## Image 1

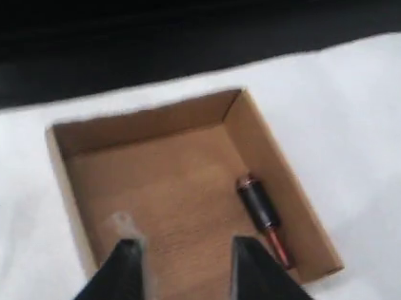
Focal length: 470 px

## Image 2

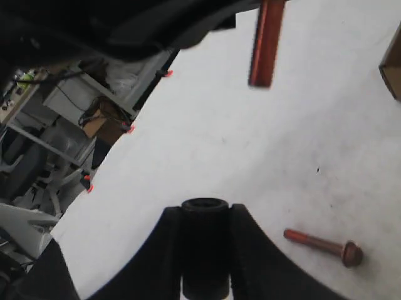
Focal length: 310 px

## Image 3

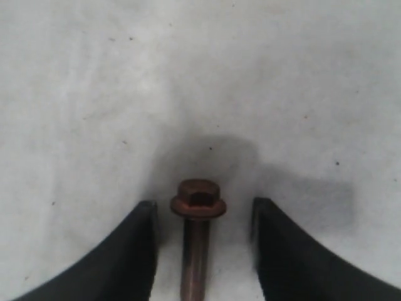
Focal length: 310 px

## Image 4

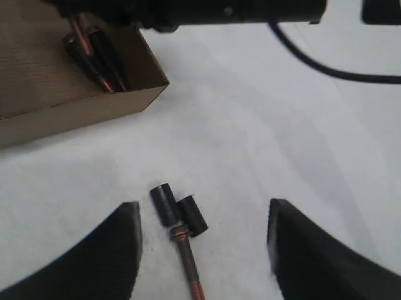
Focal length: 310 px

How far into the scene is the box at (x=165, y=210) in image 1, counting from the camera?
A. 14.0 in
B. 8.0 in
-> A. 14.0 in
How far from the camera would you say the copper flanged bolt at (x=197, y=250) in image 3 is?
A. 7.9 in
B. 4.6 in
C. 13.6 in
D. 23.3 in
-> B. 4.6 in
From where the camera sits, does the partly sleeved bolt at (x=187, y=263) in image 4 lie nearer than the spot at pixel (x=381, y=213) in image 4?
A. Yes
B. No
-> A. Yes
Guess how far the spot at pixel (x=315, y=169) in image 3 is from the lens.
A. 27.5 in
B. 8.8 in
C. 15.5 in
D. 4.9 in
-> D. 4.9 in
